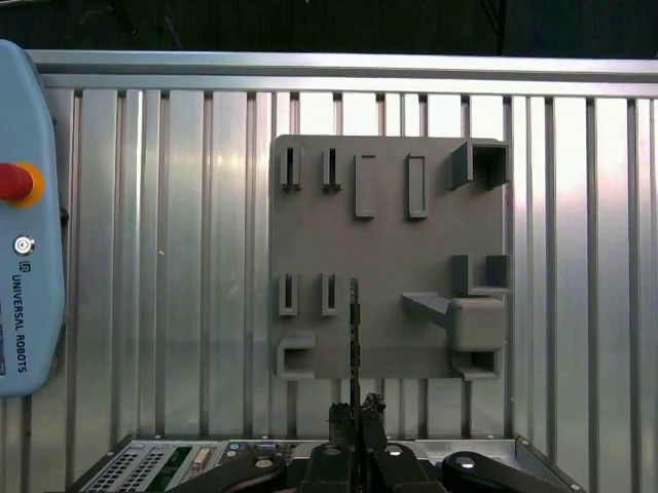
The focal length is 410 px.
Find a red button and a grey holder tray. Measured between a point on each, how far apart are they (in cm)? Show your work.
Red button: at (16, 184), depth ≈ 30.9 cm
Grey holder tray: at (396, 213), depth ≈ 36.4 cm
Offset across the image ≈ 30.0 cm
Depth offset = 36.4 − 30.9 = 5.5 cm
Distance = √(offset across the image² + depth offset²) = √(30.0² + 5.5²) = 30.5 cm
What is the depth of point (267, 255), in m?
0.367
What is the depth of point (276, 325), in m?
0.362
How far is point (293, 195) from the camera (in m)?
0.364
